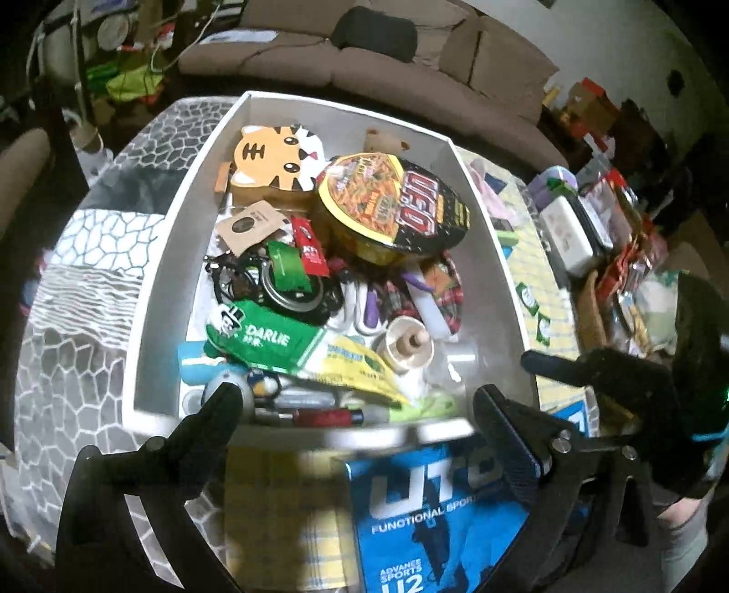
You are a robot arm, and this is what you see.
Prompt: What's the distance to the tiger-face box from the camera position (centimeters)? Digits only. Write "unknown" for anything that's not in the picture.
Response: 28.8

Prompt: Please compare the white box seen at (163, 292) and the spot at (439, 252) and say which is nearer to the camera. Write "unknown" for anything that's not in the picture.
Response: white box seen at (163, 292)

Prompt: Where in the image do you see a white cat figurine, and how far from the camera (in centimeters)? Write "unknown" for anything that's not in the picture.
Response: unknown

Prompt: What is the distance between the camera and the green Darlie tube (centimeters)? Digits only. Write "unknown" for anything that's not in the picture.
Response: 20.6

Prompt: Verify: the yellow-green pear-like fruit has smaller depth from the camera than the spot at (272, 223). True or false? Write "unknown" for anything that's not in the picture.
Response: unknown

